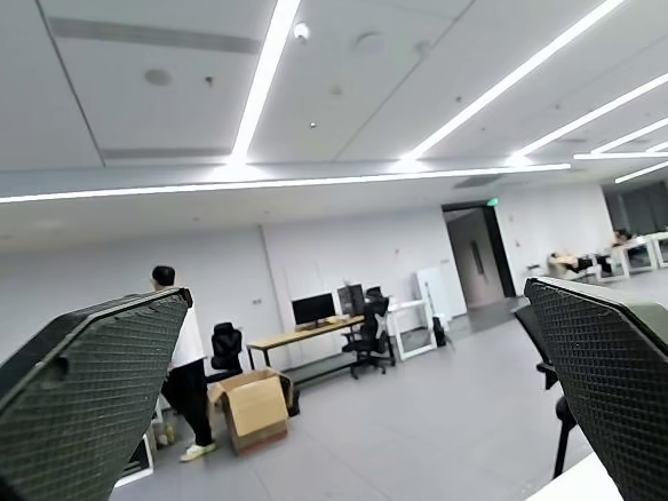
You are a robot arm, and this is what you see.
The estimated depth of the surface at x=362, y=61 from the camera is 2.170 m.
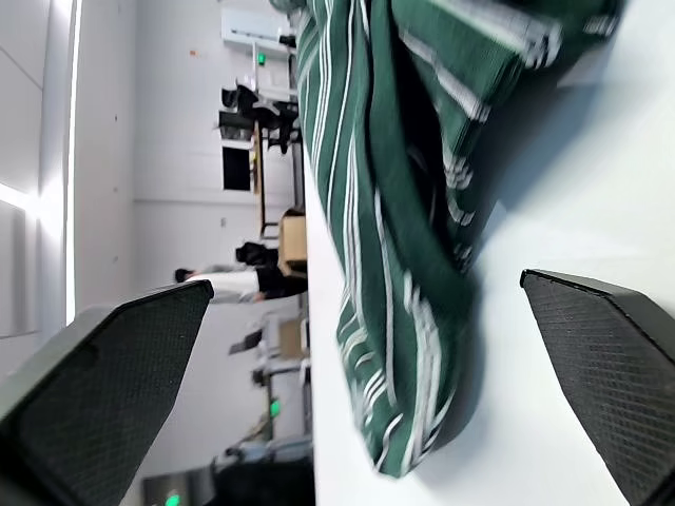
The estimated depth of the surface at x=597, y=342 from the camera is 0.068 m.
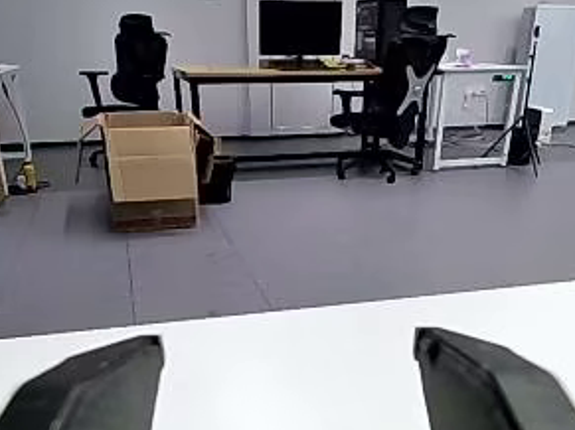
The estimated depth of the surface at x=500, y=389 from the camera is 0.068 m.
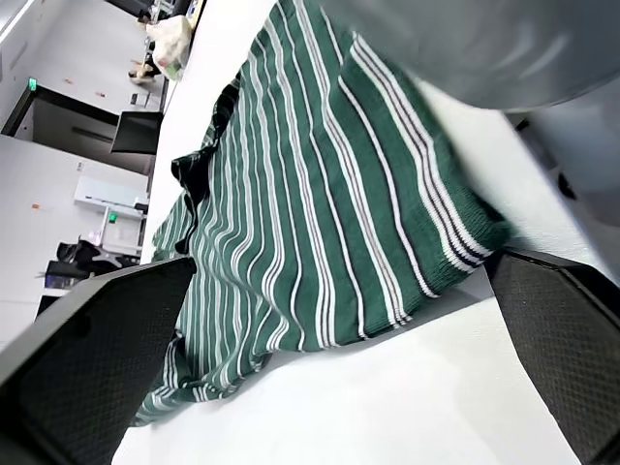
The estimated depth of the surface at x=47, y=401 from the camera is 0.045 m.
